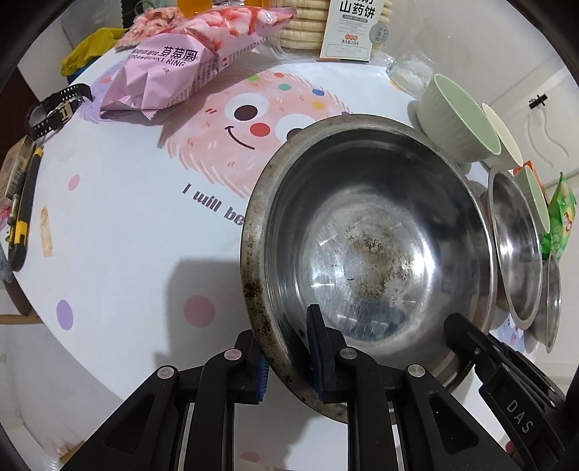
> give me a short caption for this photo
a robot gripper at a big metal bowl on a cartoon-print table.
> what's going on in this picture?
a black gripper is at a big, worn metal bowl over a white table with cartoon prints, with smaller bowls, a pink packet and other odds and ends around it.
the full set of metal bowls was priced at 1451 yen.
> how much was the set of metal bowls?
it was priced at 1451 yen.
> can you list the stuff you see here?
a large metal bowl, smaller metal bowls, light green bowls, a pink packet, a clear glass, a black and yellow cutter-like tool, a black strap and a black gripper.
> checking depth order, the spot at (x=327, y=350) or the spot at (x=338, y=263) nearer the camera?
The spot at (x=327, y=350)
